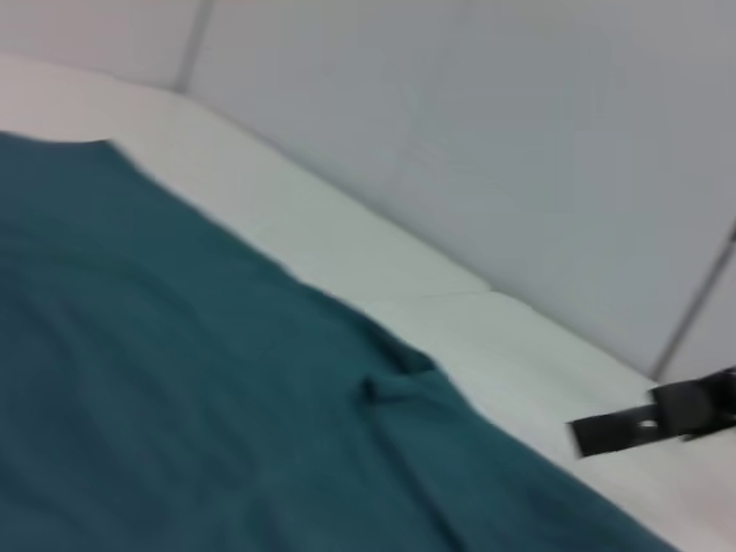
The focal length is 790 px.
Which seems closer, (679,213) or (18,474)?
(18,474)

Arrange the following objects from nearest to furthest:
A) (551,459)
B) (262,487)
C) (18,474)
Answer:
(18,474)
(262,487)
(551,459)

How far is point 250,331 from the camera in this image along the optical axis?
0.515m

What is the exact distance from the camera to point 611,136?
2.824ft

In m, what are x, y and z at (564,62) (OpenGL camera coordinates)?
(0.214, 0.234, -0.884)

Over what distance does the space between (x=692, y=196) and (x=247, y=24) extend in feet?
2.100

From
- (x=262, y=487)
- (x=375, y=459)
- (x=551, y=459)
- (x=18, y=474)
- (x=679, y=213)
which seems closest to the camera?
(x=18, y=474)

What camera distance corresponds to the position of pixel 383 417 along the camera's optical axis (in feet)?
1.567

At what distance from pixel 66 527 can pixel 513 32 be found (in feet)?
2.529

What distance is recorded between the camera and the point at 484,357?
0.682 m

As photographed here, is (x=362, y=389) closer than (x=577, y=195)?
Yes

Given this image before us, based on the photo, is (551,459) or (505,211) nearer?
(551,459)

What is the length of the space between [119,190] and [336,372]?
0.906 feet

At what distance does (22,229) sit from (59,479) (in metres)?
0.252

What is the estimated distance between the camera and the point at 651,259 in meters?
0.844

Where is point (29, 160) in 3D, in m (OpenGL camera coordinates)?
(-0.272, 0.093, -0.641)

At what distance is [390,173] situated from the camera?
101.2 cm

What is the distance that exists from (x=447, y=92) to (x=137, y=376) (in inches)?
25.60

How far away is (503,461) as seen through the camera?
1.597 ft

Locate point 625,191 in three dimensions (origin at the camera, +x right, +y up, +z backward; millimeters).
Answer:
(273, 90, -855)

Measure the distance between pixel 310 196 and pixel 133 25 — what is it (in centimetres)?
36.8

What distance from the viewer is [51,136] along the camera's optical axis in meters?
0.739

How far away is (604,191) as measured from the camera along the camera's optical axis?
2.845ft
